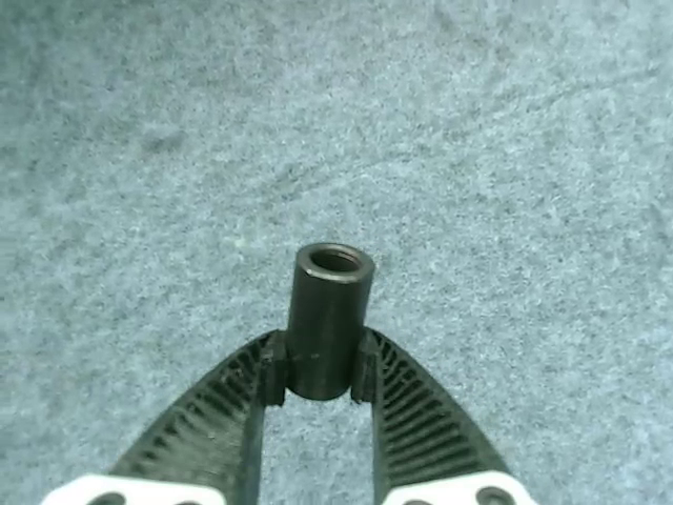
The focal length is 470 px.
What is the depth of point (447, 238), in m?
0.182
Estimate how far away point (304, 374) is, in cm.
11.5
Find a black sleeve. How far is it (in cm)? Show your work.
Pixel: (329, 311)
Opposite edges: (318, 400), (337, 244)
Apparent size = sqrt((337 - 318)**2 + (400 - 244)**2) = 157 px
Real size ~ 3.9 cm
Distance from the camera = focal length * real size / apparent size = 470 * 3.9 / 157 = 11.7 cm
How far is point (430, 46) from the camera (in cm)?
19.6
